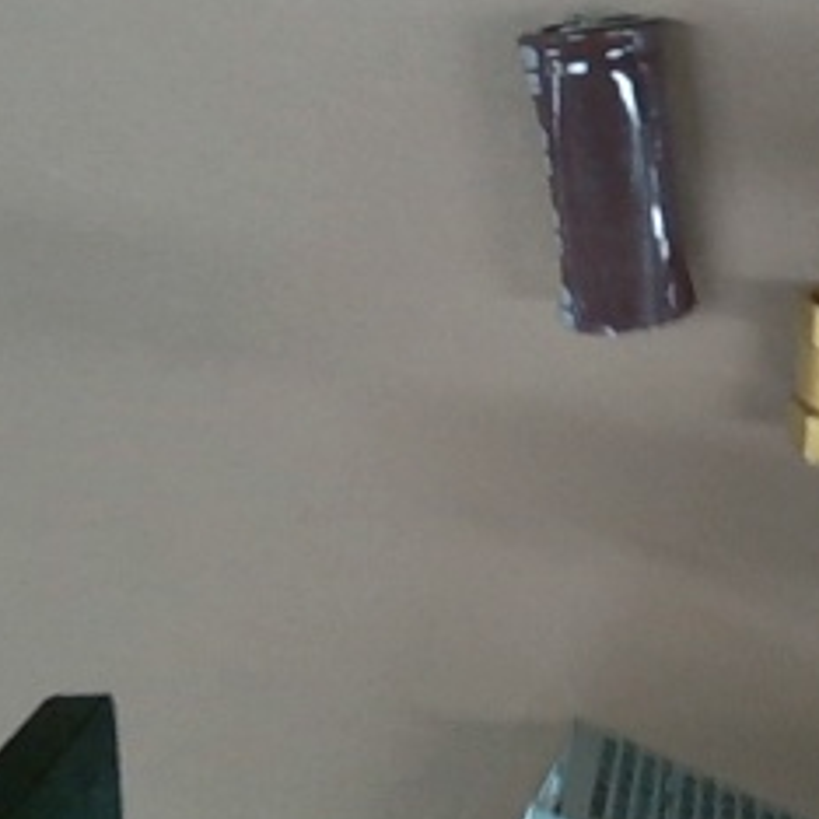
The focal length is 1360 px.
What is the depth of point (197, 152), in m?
0.30
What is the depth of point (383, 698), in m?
0.33
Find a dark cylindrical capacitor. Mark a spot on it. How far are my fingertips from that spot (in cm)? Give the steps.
Where the fingertips would meet: pixel (517, 776), depth ≈ 16.4 cm
Dark cylindrical capacitor: pixel (614, 173), depth ≈ 27.2 cm
Forward = object depth − fingertip depth = 27.2 − 16.4 = 10.8 cm
Right of the fingertips ≈ 1.3 cm
Down from the fingertips ≈ -8.0 cm
Straight-line distance = √(forward² + right² + down²) = √(10.8² + 1.3² + (-8.0)²) = 13.5 cm
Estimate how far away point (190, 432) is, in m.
0.32
